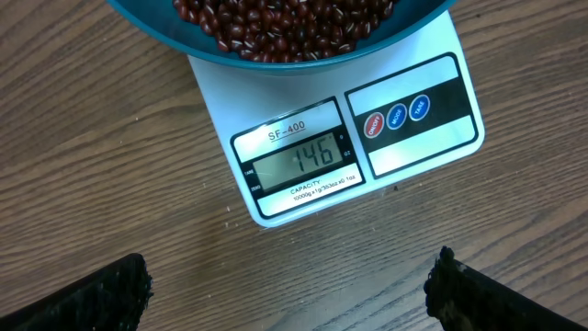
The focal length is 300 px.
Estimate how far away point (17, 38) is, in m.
0.205
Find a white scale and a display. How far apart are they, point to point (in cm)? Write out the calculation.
White scale: at (335, 131), depth ≈ 17.9 cm
Display: at (315, 154), depth ≈ 18.1 cm
Gap in the image plane ≈ 1.8 cm
Depth gap = 18.1 - 17.9 = 0.2 cm
Straight-line distance = sqrt(gap in the image plane^2 + depth gap^2) = sqrt(1.8^2 + 0.2^2) = 1.8 cm
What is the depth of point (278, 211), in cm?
18.6
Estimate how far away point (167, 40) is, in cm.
9.8
